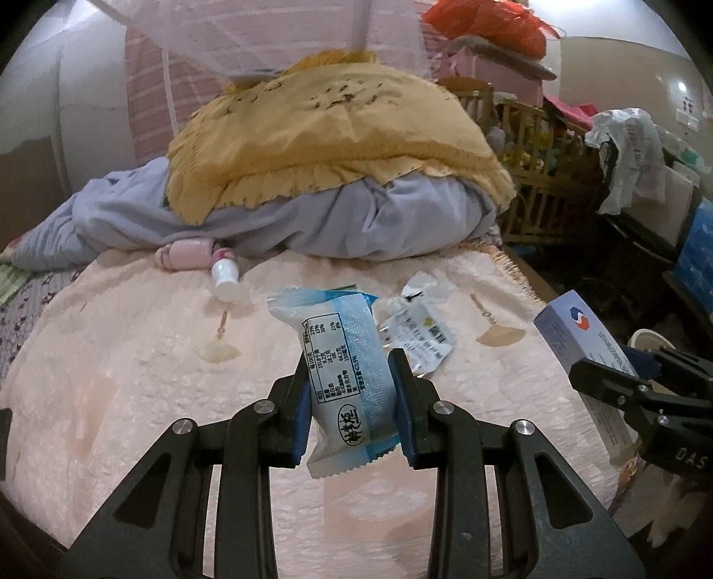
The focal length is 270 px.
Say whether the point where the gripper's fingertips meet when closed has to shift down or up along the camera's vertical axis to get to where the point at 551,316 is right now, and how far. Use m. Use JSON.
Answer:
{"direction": "up", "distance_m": 0.020}

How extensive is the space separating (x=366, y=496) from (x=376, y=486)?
1.4 cm

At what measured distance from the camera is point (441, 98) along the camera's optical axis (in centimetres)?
44.1

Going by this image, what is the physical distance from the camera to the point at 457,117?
428 mm

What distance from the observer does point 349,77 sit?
0.419 m

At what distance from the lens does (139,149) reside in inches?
41.12

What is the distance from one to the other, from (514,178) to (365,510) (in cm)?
115.4

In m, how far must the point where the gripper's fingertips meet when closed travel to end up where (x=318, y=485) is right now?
0.160

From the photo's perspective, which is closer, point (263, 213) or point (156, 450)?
point (156, 450)

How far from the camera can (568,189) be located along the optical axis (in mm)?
927

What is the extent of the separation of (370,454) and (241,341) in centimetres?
30.3

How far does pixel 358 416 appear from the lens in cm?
9.1

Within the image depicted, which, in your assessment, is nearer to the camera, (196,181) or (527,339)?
(527,339)

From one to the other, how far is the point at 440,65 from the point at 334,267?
1.343 m

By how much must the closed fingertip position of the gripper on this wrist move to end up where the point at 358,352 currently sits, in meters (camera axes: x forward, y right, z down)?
(-0.032, 0.002, -0.012)

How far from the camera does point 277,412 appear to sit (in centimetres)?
7.7

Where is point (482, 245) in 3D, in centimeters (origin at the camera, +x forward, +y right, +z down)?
(45.8, 23.7, -8.4)

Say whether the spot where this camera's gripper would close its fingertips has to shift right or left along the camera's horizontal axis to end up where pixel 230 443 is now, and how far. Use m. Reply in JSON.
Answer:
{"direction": "left", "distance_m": 0.032}

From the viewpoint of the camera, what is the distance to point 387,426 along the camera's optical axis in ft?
0.309

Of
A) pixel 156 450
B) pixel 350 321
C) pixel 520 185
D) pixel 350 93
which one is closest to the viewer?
pixel 156 450

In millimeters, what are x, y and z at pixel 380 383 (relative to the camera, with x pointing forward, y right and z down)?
(95, 10, 34)

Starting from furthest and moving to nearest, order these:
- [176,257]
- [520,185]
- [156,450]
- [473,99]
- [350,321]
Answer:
[520,185] > [473,99] > [176,257] > [350,321] > [156,450]

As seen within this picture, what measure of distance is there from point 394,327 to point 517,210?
102.9 centimetres

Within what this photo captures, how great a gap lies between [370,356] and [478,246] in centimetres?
43.7

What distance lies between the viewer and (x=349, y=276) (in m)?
0.446

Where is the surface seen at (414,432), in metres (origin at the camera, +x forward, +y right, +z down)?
(0.071, 0.018, 0.041)

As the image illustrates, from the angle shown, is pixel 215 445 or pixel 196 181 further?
pixel 196 181
